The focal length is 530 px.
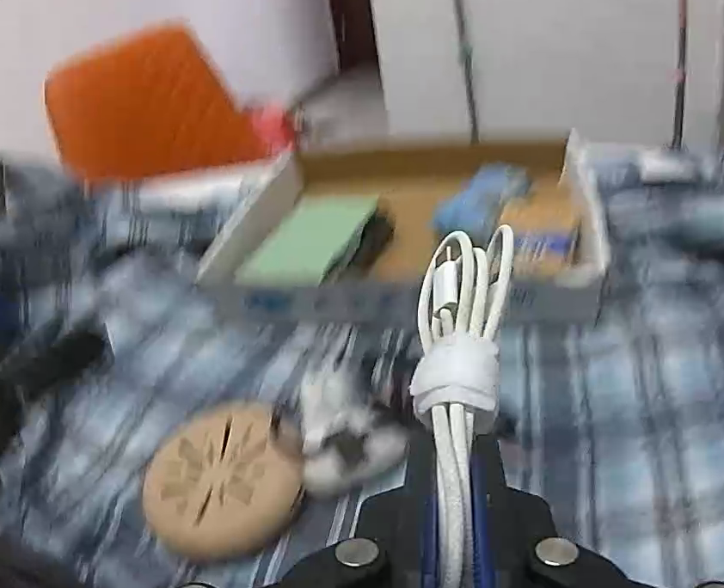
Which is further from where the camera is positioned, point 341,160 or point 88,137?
point 88,137

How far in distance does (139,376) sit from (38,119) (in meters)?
1.875

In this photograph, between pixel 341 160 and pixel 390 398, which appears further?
pixel 341 160

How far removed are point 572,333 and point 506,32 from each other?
1229 millimetres

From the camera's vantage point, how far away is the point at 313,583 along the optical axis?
0.234ft

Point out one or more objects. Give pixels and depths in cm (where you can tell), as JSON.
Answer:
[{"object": "disc", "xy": [223, 492], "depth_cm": 21.7}, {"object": "coiled white cable", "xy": [457, 376]}]

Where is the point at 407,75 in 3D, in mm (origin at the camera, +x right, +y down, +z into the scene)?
(112, -620, 1407)

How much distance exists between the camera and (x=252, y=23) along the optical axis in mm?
2958

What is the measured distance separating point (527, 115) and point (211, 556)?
1.415m

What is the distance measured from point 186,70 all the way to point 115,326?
78.6 centimetres

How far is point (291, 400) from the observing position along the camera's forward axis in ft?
0.897

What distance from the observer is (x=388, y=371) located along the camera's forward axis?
0.850 ft

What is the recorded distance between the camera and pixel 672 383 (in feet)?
0.757

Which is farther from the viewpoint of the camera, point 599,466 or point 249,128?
point 249,128

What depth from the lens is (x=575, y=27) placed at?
116.8cm

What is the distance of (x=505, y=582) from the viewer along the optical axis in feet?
0.231

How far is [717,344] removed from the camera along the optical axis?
24.1 cm

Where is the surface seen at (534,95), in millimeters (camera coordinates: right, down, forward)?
(456, -549, 1322)
